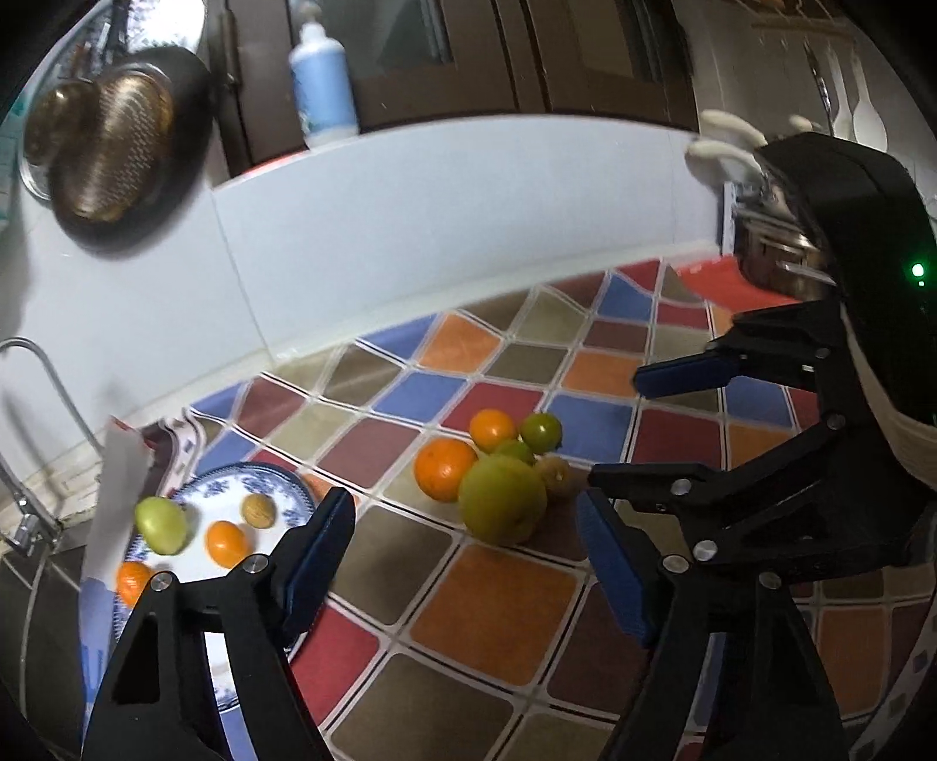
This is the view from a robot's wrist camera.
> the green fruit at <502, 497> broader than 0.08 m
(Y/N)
N
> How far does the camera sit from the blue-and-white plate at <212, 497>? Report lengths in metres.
0.250 m
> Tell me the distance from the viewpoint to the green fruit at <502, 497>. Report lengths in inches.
6.9 in
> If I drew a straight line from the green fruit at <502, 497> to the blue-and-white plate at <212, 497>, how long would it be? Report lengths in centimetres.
25.4 cm
